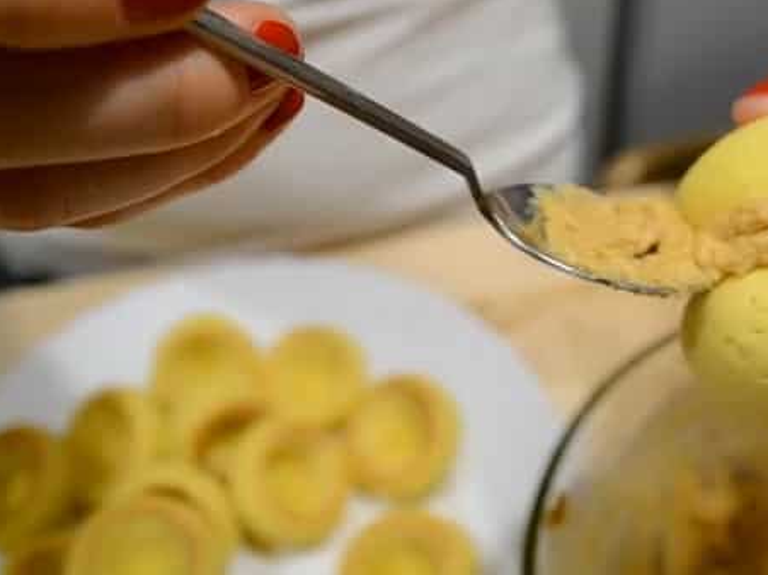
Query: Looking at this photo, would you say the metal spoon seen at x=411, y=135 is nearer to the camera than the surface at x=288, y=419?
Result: Yes.
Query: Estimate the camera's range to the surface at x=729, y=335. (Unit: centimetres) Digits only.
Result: 34.4
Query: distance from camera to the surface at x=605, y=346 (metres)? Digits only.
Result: 0.495
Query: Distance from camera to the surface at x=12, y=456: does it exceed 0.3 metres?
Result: Yes.
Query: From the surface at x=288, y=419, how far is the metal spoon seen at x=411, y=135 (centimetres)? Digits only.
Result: 17.7
